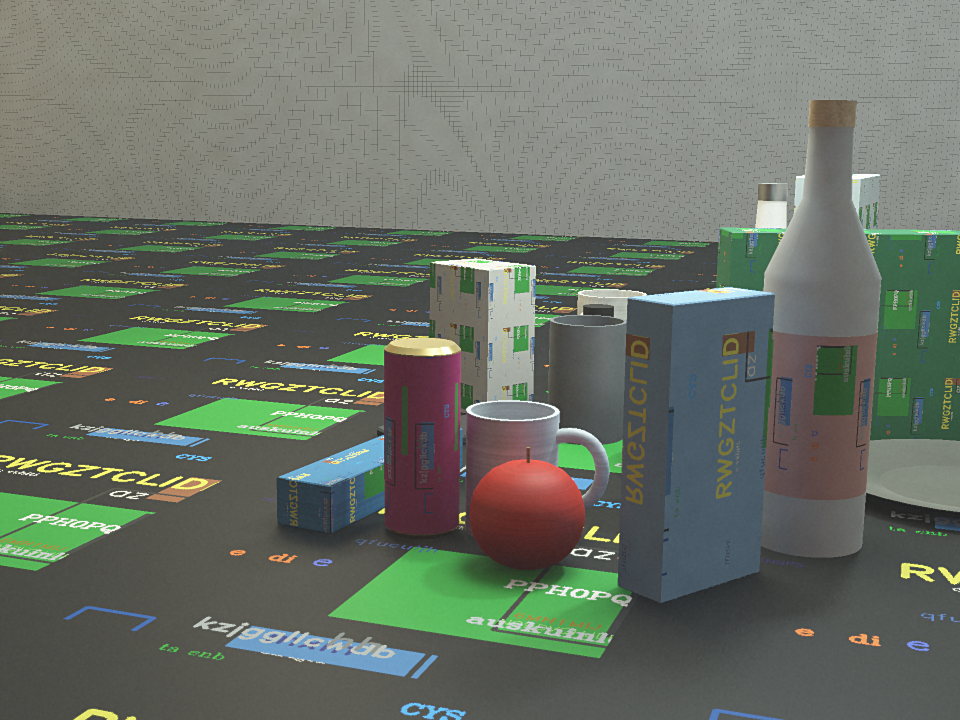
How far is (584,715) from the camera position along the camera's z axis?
1.956ft

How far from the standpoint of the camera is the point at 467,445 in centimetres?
85.8

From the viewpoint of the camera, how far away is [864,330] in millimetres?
804

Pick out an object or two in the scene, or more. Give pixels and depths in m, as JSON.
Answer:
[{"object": "mug", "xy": [588, 374], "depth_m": 1.106}, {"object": "box", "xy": [487, 325], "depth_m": 1.198}]

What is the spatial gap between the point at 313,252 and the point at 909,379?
6.394 feet

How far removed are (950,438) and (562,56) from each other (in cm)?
243.9

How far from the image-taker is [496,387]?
3.991 feet

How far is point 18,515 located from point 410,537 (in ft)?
0.951

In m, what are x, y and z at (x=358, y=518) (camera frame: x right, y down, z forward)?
(-0.088, 0.115, 0.891)

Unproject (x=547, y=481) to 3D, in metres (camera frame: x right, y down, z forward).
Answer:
(0.042, 0.076, 0.773)

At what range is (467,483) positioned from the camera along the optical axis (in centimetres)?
86.2

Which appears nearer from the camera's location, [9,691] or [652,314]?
[9,691]

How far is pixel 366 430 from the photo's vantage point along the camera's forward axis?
45.78 inches

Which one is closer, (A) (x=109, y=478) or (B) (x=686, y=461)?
(B) (x=686, y=461)

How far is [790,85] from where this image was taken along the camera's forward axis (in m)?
3.202

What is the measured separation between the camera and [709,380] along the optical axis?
73.7 cm

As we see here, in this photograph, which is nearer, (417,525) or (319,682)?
(319,682)

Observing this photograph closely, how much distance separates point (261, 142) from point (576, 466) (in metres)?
2.896
